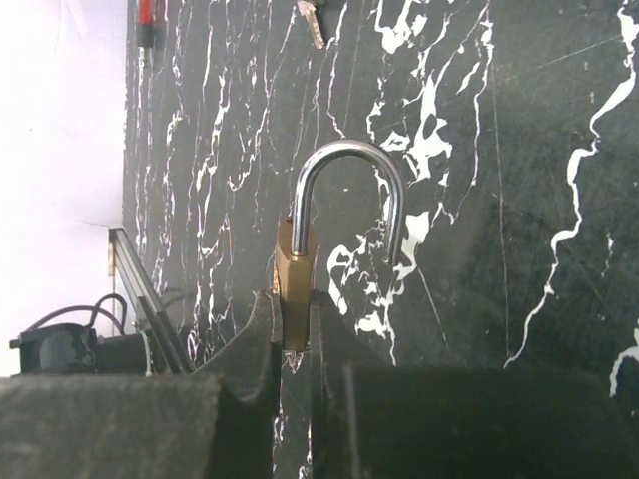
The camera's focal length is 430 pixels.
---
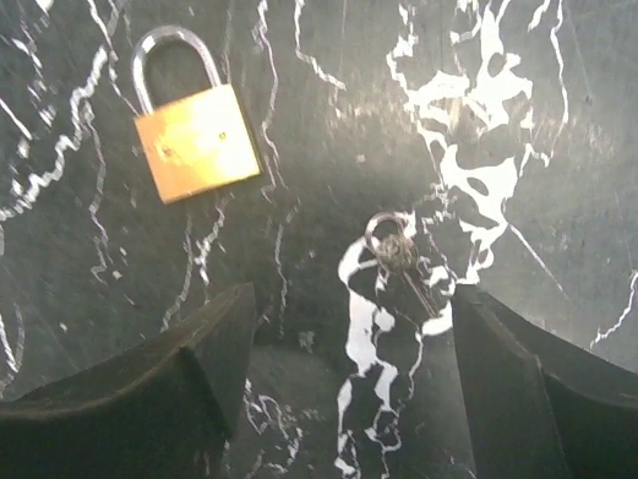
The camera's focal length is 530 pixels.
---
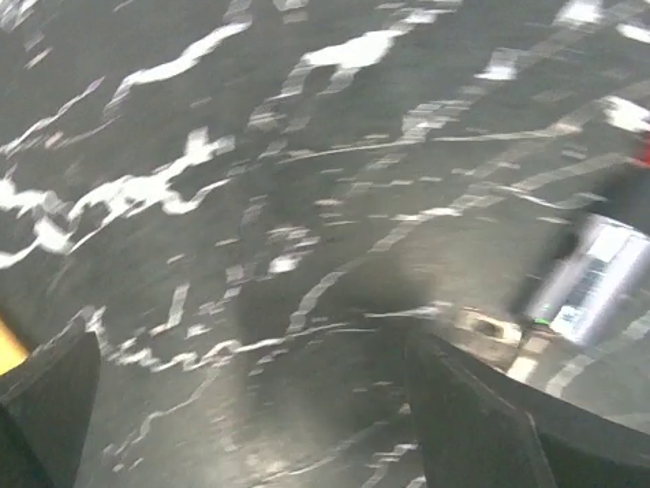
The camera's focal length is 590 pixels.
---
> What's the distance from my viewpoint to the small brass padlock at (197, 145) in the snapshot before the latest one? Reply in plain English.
The camera sees the small brass padlock at (197, 145) in the snapshot before the latest one at a depth of 0.183 meters.
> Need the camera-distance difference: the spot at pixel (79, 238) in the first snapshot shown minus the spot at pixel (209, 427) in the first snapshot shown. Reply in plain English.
Relative to the spot at pixel (209, 427) in the first snapshot shown, the spot at pixel (79, 238) in the first snapshot shown is further back by 0.719 meters.
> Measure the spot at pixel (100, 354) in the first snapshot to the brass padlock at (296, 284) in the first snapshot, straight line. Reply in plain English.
The brass padlock at (296, 284) in the first snapshot lies at a distance from the spot at pixel (100, 354) in the first snapshot of about 0.475 meters.
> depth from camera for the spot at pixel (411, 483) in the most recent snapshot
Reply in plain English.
Along the camera's viewing axis, the spot at pixel (411, 483) in the most recent snapshot is 0.211 meters out.
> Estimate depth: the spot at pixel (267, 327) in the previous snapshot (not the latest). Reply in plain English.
The spot at pixel (267, 327) in the previous snapshot (not the latest) appears at a camera distance of 0.201 meters.
